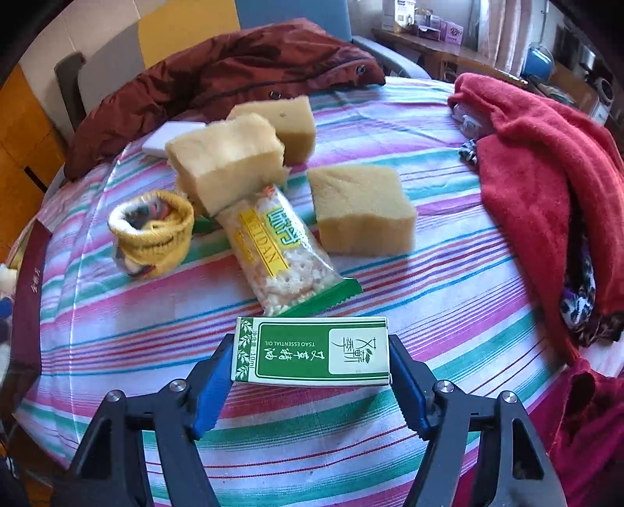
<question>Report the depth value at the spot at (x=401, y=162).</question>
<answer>200 mm</answer>
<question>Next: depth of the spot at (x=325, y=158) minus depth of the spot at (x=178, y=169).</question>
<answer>79 mm</answer>
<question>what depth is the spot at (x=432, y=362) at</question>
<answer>122 mm</answer>
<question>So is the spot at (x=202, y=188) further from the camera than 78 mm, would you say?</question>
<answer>Yes</answer>
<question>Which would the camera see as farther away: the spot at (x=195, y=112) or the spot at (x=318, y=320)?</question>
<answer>The spot at (x=195, y=112)</answer>
